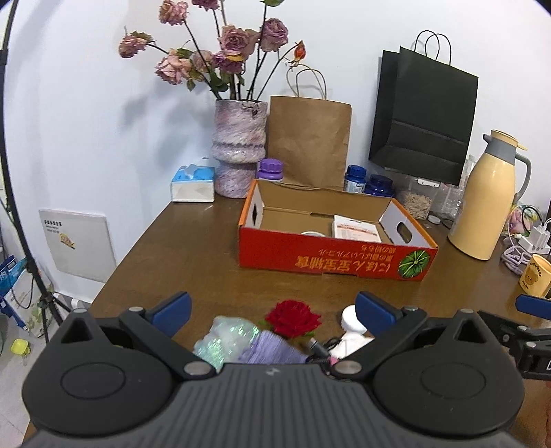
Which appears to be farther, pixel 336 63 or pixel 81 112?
pixel 81 112

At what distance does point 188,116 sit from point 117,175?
1.035 ft

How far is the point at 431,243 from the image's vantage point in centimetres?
38.2

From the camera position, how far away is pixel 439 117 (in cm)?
50.8

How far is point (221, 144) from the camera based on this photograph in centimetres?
55.6

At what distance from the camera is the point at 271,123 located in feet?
1.980

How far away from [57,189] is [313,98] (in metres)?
0.972

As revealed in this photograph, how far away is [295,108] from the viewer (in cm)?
56.8

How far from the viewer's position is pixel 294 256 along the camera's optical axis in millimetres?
374

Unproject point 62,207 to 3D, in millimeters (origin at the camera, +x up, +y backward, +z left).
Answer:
(88, -768, 845)

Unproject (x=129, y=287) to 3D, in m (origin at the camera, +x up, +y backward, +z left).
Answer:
(-0.082, -0.317, 0.205)

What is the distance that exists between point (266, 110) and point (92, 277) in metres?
0.989

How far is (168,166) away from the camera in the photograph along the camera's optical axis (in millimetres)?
706

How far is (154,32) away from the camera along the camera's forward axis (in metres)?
0.505

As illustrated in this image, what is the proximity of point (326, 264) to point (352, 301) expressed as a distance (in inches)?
2.72

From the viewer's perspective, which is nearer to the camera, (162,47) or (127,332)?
(127,332)

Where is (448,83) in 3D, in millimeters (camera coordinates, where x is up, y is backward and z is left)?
(373, -463, -445)

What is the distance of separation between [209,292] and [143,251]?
156mm

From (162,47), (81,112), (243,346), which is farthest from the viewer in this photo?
(81,112)

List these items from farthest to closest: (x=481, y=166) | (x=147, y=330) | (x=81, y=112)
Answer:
(x=81, y=112) → (x=481, y=166) → (x=147, y=330)

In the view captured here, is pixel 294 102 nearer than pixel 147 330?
No

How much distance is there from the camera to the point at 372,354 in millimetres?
66

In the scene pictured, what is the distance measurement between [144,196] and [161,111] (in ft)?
0.905
